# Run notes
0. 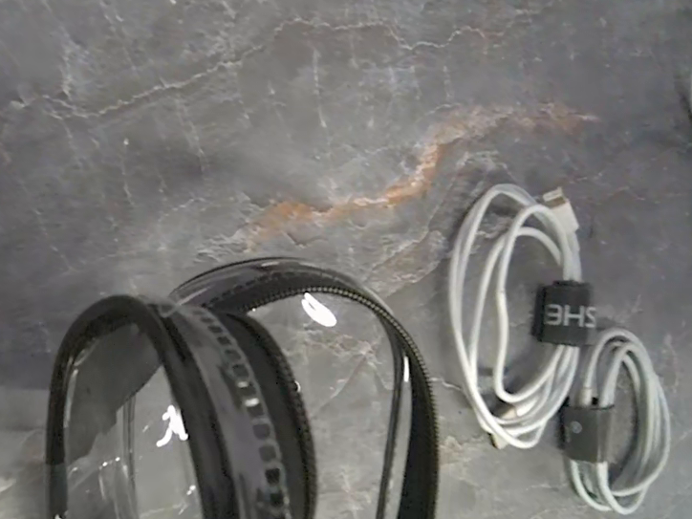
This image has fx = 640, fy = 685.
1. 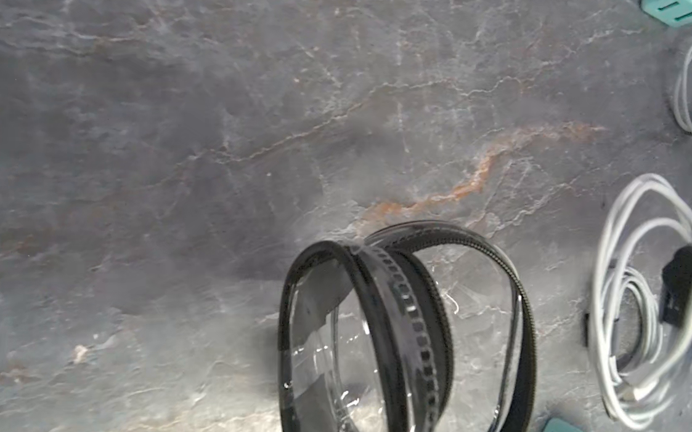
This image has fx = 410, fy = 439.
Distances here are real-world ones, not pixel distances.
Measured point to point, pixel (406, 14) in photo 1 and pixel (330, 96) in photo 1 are 55 millimeters apart.
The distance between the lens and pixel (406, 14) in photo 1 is 206 millimeters.
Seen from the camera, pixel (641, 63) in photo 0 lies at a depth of 328 millimeters.
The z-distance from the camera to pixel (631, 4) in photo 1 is 263 millimeters.
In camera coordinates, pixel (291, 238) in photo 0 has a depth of 205 millimeters.
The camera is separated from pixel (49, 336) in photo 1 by 155 millimeters.
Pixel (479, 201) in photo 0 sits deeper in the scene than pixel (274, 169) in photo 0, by 56 millimeters.
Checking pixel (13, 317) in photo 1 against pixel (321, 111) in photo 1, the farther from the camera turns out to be pixel (321, 111) in photo 1.
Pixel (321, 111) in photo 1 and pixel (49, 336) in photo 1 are 131 millimeters apart.
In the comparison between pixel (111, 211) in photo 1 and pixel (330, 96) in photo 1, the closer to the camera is pixel (111, 211) in photo 1.
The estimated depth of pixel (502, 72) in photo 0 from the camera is 269 millimeters.
